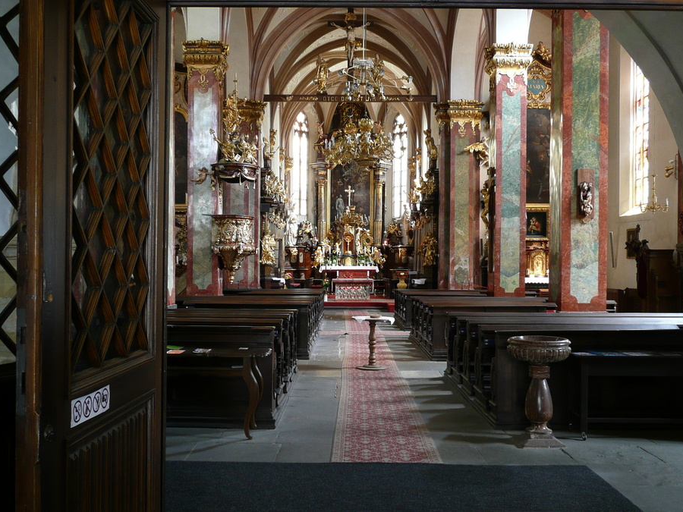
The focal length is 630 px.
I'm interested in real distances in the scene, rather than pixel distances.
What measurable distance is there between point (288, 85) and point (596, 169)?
18733 millimetres

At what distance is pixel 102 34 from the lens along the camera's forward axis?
251 cm

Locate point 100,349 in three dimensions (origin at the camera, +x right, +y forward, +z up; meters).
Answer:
(-0.94, 2.46, -0.36)

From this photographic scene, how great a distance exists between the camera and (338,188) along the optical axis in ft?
107

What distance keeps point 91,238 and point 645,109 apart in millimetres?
15385

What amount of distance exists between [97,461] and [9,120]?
171cm

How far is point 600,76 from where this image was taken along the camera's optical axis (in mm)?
8090

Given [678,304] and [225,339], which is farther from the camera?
[678,304]

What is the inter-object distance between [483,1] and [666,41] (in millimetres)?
2696

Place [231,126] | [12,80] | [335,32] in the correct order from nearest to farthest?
[12,80] < [231,126] < [335,32]

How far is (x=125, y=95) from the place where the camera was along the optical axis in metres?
2.69

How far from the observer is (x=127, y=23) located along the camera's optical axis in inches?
107

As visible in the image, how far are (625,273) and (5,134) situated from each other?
49.8 ft

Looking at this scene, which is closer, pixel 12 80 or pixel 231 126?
pixel 12 80

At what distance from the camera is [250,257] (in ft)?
53.5

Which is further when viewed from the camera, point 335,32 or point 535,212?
point 335,32

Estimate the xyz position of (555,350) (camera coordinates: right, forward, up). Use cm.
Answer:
(171, 504, -76)

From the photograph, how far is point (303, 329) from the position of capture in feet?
32.5

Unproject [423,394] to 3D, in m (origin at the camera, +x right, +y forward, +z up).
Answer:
(0.92, 7.10, -1.56)

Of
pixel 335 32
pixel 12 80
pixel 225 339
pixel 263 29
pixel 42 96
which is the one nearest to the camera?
pixel 42 96

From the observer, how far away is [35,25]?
1919 millimetres

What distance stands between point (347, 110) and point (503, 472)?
82.0 ft

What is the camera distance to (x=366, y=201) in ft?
107
